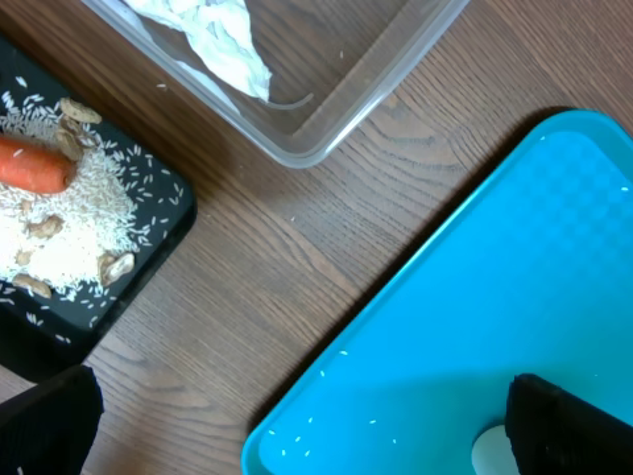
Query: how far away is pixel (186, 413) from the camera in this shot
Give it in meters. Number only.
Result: 0.361
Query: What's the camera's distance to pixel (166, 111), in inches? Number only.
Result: 11.6
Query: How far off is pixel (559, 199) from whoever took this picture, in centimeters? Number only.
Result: 33.9
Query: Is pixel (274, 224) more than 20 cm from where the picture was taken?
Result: Yep.
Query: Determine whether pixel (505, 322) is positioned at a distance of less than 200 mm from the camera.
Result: Nope.
